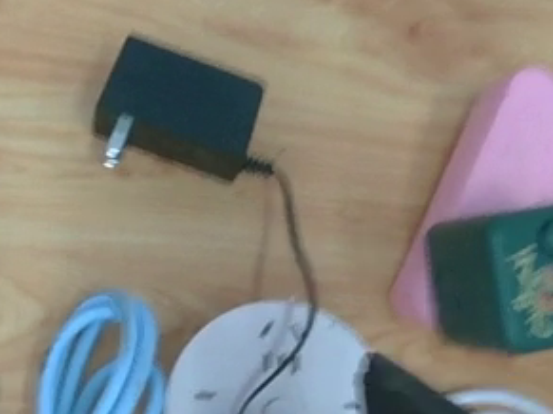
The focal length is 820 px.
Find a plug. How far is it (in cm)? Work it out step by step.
Position in the image: (177, 107)
Opposite edges: (99, 100), (256, 115)
Size in pixels = √((256 - 99)² + (115 - 100)²) = 158 px
Real size ≈ 7.4 cm
Depth = focal length × real size / size in pixels = 820 × 7.4 / 158 = 38.4 cm
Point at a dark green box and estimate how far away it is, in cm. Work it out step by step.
Position in the image: (529, 293)
Opposite edges: (516, 211), (538, 350)
Size in pixels = √((538 - 516)² + (350 - 211)²) = 141 px
Real size ≈ 5.4 cm
Depth = focal length × real size / size in pixels = 820 × 5.4 / 141 = 31.4 cm
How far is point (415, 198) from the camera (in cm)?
42.0
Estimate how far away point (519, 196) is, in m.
0.38
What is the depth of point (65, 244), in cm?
39.2
